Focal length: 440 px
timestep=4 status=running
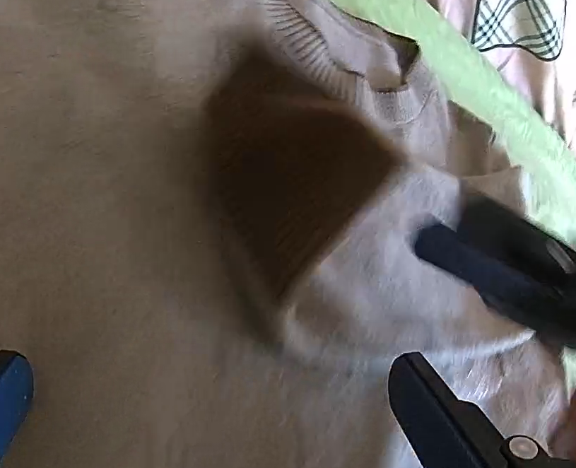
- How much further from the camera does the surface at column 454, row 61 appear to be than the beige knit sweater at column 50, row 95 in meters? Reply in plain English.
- The distance from the camera to the surface at column 454, row 61 exceeds that to the beige knit sweater at column 50, row 95 by 0.286 meters.
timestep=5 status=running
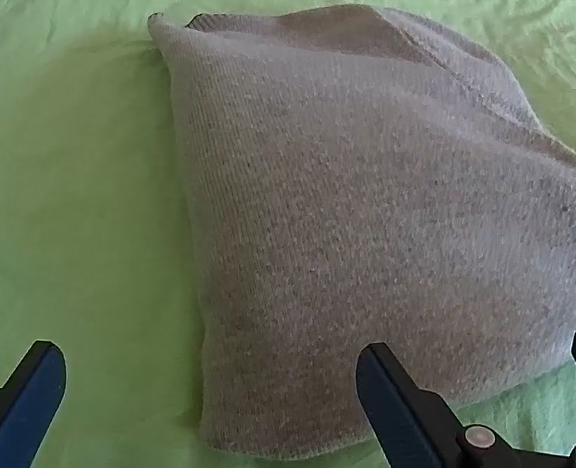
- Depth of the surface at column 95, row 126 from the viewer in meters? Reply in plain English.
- The photo places the surface at column 95, row 126 at a depth of 0.268 meters.
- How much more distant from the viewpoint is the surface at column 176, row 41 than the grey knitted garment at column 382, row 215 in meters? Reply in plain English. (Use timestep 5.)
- From the camera, the surface at column 176, row 41 is more distant than the grey knitted garment at column 382, row 215 by 0.076 meters.
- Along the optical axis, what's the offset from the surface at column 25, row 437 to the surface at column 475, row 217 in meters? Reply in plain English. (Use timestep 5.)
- Measured from the camera, the surface at column 475, row 217 sits behind the surface at column 25, row 437 by 0.104 meters.
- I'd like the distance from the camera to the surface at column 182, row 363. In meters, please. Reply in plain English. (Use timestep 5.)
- From where the picture was taken, the surface at column 182, row 363 is about 0.178 meters away.
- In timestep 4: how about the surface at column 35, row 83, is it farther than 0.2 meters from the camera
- No
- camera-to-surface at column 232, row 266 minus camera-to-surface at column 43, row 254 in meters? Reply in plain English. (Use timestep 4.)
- Along the optical axis, the surface at column 232, row 266 is offset behind the surface at column 43, row 254 by 0.048 meters.
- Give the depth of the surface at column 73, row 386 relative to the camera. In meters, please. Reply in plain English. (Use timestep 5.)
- The photo places the surface at column 73, row 386 at a depth of 0.167 meters.
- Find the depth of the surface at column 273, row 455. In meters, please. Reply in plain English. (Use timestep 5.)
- Along the camera's viewing axis, the surface at column 273, row 455 is 0.143 meters out.
